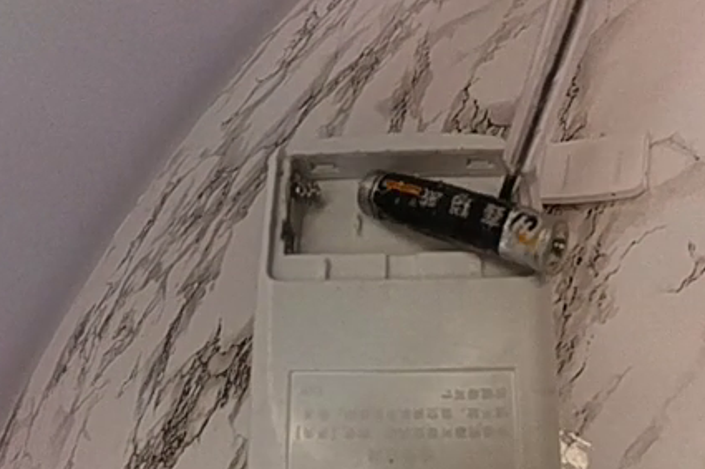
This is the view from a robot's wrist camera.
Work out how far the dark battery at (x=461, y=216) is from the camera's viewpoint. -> 99 mm
